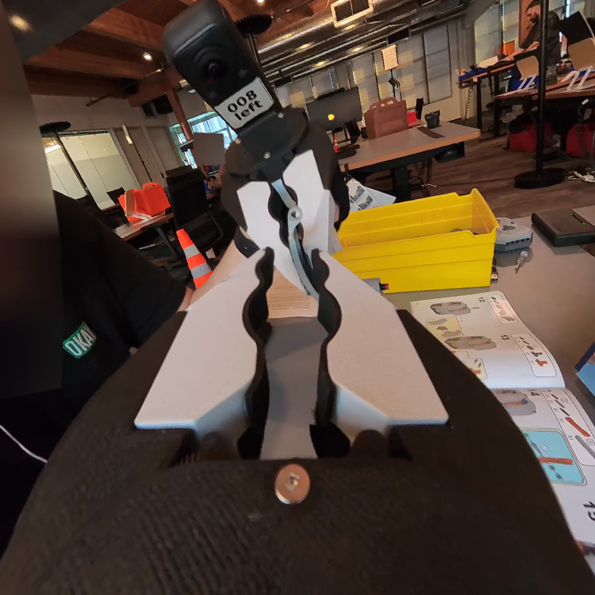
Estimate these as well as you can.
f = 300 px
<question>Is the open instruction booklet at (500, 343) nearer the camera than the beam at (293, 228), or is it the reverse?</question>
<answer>The beam.</answer>
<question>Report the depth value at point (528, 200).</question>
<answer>242.0 cm.</answer>
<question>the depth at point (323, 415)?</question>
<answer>33.8 cm.</answer>
